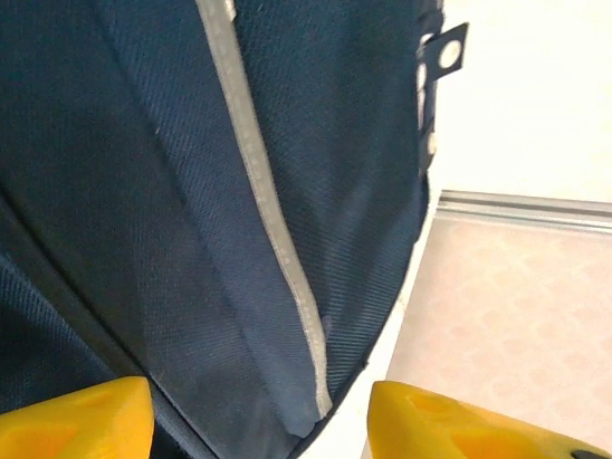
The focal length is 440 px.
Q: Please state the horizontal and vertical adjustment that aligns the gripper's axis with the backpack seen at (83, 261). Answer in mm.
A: left by 38 mm; up by 28 mm
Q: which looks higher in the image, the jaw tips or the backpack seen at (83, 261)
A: the backpack seen at (83, 261)
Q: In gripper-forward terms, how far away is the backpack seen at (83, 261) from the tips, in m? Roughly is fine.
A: 0.01 m
